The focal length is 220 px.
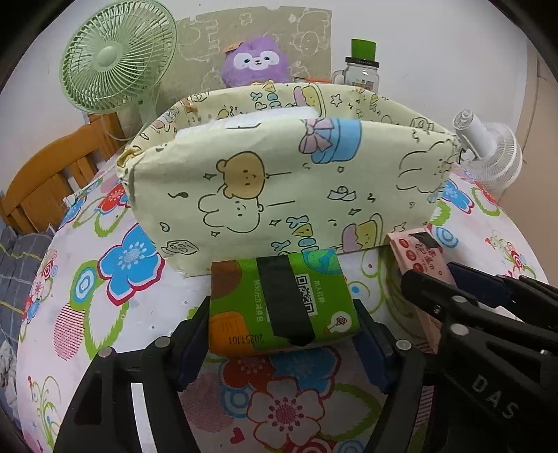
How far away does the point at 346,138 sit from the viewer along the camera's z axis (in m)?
0.08

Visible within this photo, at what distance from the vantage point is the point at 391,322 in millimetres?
119

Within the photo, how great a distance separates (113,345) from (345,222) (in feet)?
0.60

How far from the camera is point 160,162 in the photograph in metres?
0.07

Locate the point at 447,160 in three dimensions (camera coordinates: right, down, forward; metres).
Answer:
(0.097, -0.049, 0.090)

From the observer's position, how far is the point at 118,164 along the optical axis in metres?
0.07

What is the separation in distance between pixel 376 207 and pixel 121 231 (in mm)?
236

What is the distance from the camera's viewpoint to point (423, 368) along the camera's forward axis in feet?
0.17

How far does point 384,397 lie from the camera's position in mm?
89

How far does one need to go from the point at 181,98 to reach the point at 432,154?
1.775ft

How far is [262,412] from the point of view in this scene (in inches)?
3.50

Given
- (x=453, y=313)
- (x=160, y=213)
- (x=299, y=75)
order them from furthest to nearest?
1. (x=299, y=75)
2. (x=160, y=213)
3. (x=453, y=313)

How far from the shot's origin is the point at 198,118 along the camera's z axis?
181 millimetres

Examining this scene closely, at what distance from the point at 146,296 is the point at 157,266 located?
0.093 feet

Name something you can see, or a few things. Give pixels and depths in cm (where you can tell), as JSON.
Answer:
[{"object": "green lid", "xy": [363, 50]}, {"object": "floral tablecloth", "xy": [133, 258], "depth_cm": 16.0}, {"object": "purple plush", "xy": [256, 64], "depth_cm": 30.0}, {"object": "green tissue pack", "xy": [282, 307], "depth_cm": 9.7}, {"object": "wooden chair", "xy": [45, 181]}, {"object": "white fan", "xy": [488, 153]}]

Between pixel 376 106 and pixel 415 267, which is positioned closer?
pixel 415 267

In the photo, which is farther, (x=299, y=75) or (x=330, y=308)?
(x=299, y=75)

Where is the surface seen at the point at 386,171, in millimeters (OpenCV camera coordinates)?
(52, -36, 93)
